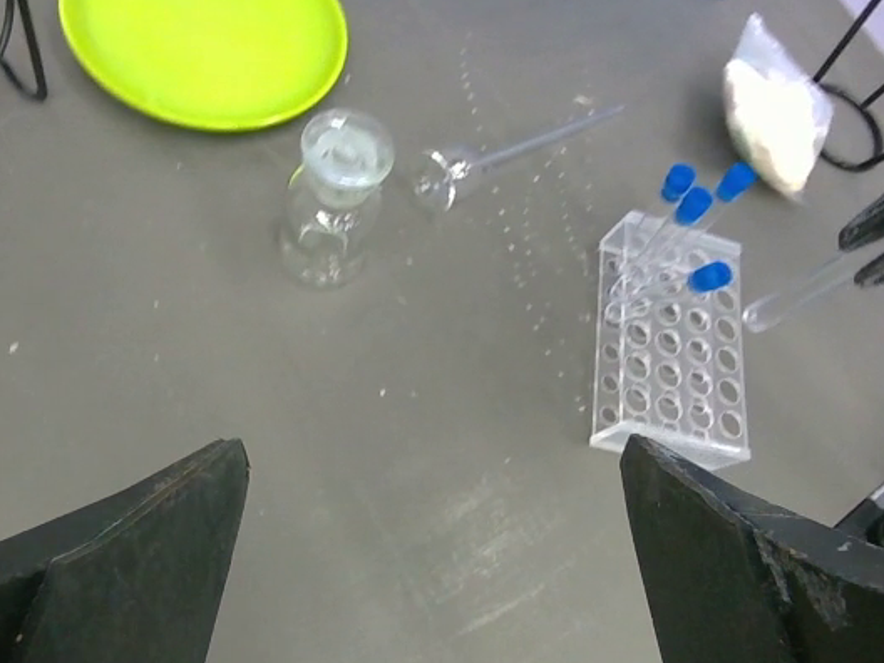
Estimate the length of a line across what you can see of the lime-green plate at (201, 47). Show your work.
Actual span ≈ 14.3 cm
Edges: (72, 49), (345, 49)
Apparent span = 345 - 72 = 273 px
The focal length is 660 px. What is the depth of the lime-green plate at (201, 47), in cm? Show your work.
Distance = focal length * actual span / apparent span = 660 * 14.3 / 273 = 34.6 cm
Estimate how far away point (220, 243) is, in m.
0.335
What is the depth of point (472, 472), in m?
0.330
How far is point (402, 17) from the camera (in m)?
0.422
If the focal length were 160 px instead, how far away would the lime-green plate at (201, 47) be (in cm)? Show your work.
Distance = focal length * actual span / apparent span = 160 * 14.3 / 273 = 8.4 cm
